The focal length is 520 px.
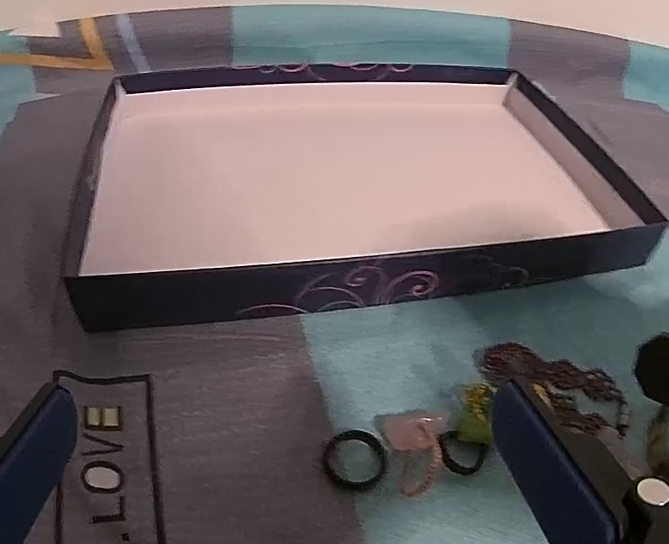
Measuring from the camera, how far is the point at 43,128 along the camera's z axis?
29.6cm

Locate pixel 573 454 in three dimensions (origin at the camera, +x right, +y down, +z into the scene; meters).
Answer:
(0.044, 0.033, 0.082)

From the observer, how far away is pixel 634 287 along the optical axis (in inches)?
9.81

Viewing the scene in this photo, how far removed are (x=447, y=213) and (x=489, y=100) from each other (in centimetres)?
15.6

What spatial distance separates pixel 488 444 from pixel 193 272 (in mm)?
127

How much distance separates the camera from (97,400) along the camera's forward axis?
17.4 centimetres

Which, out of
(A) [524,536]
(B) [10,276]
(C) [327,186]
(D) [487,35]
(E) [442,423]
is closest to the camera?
(A) [524,536]

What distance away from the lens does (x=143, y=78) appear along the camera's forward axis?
0.996 feet

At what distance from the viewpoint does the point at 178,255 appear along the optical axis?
0.230 meters

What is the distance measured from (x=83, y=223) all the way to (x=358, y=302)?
12.4cm

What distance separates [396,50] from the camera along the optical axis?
0.415m

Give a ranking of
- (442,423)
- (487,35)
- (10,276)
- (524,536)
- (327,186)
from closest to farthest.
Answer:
(524,536) → (442,423) → (10,276) → (327,186) → (487,35)

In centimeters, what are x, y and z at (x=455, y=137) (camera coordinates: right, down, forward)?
(8.3, -9.0, 33.5)

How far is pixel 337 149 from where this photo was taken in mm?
306

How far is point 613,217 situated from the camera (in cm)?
28.3

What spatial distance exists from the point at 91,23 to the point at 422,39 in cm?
27.9

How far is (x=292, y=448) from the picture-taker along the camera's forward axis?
0.174m

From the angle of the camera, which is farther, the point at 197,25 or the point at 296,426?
the point at 197,25

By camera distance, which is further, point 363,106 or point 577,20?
point 577,20

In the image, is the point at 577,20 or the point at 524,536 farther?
the point at 577,20

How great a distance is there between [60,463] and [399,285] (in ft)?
0.506

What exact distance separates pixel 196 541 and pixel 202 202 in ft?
0.554

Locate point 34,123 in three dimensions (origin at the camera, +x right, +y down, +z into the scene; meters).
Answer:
(-0.204, -0.100, 0.300)
